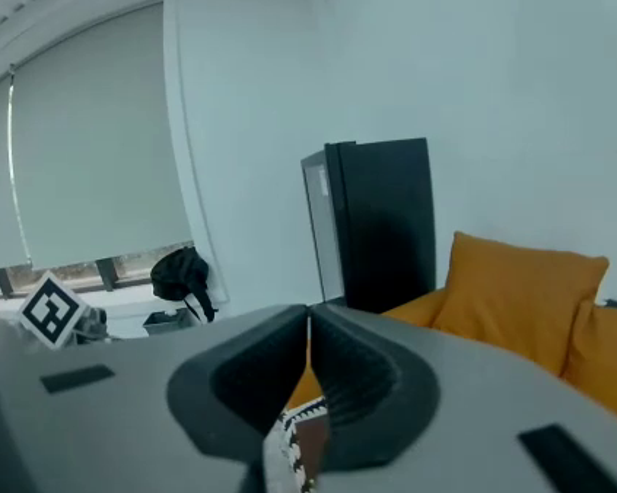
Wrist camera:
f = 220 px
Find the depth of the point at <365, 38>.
approx. 72 cm
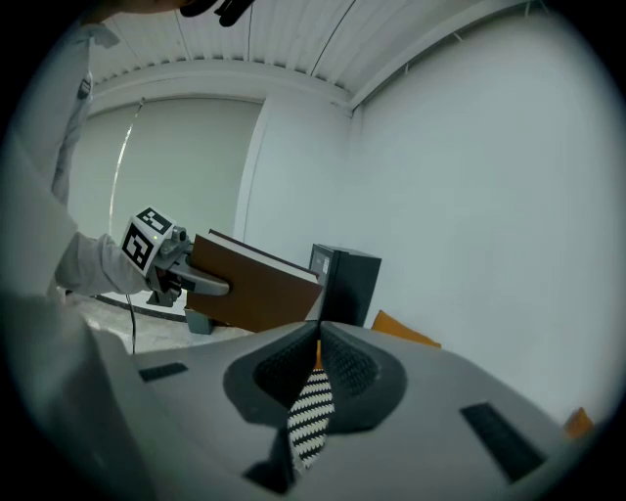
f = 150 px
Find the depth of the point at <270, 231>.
approx. 139 cm
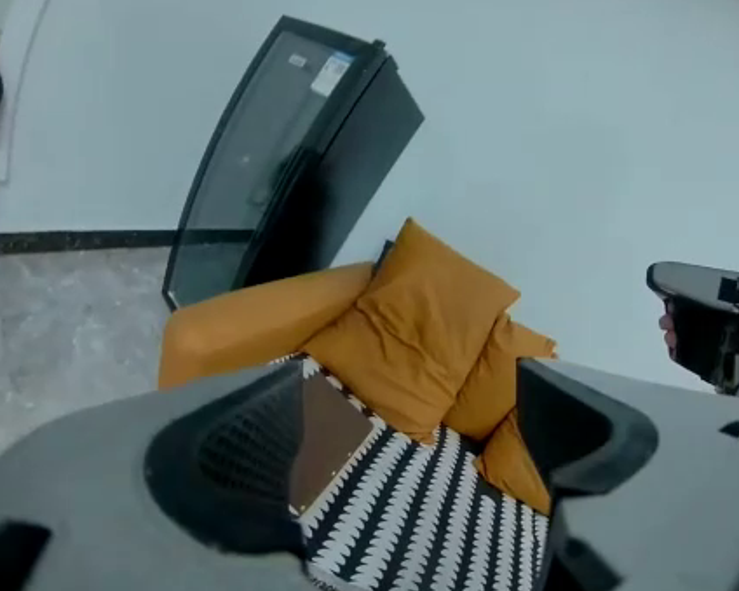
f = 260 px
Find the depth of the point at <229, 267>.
approx. 72 cm
